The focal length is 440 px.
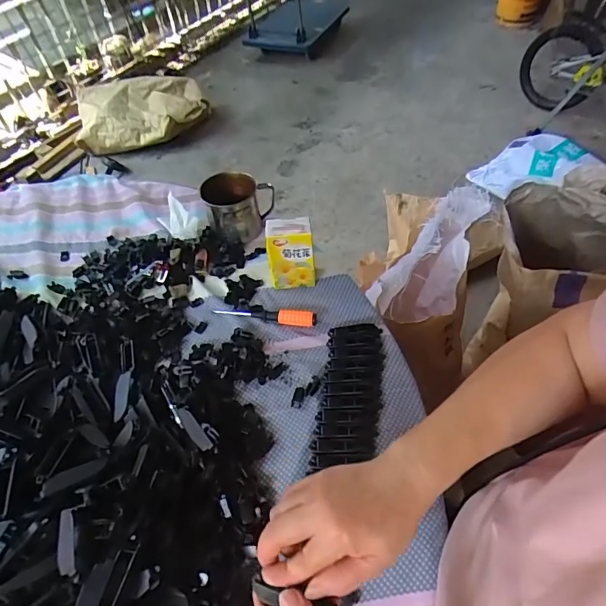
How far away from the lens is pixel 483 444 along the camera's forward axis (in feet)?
1.13

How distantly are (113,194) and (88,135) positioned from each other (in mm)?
1953

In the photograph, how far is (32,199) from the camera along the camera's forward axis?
87.1 cm

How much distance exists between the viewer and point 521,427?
1.156 feet

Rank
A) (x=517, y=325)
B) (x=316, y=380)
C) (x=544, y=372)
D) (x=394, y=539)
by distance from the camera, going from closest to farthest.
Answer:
(x=394, y=539)
(x=544, y=372)
(x=316, y=380)
(x=517, y=325)

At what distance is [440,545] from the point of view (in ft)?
1.54

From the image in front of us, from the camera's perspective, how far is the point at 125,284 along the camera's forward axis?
716 millimetres

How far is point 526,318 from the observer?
0.98 m

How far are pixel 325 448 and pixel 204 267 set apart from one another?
1.186ft

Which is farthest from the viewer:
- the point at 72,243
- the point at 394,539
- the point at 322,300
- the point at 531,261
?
the point at 531,261

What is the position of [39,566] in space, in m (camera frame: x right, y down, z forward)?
(-0.236, 0.237, 0.399)

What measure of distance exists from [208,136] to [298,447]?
236.2 cm

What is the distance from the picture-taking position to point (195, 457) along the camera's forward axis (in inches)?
19.59

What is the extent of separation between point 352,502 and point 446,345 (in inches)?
30.33

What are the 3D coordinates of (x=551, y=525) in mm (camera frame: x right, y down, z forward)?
(141, 126, 252)

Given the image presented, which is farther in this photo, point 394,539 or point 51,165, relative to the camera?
point 51,165

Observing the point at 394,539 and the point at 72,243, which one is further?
the point at 72,243

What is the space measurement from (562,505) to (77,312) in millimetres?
663

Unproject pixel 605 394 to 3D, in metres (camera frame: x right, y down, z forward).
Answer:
(0.244, 0.074, 0.358)

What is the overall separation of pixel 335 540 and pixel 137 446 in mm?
291

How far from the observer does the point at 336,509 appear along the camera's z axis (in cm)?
31.0

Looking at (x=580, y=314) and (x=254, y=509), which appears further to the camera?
(x=254, y=509)

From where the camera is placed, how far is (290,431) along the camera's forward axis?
55.7 cm
